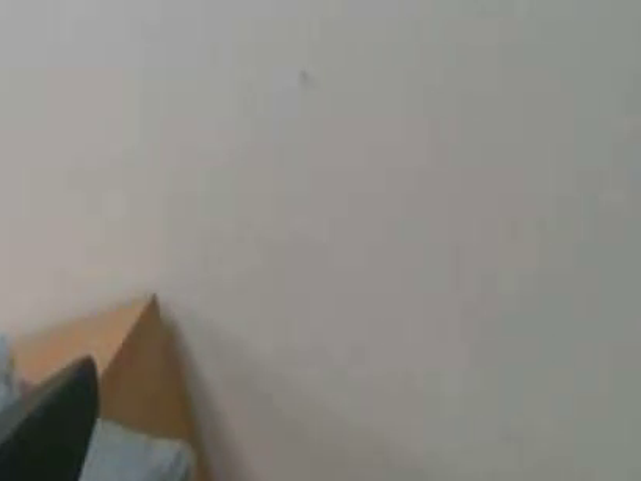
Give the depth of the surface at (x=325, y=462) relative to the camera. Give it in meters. 0.772
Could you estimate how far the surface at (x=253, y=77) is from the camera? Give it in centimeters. 69.2
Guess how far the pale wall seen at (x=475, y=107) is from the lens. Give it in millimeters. 686
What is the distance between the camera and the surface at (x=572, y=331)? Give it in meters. 0.725
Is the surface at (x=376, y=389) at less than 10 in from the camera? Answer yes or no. No
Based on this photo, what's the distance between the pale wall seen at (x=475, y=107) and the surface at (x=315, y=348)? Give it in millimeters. 230
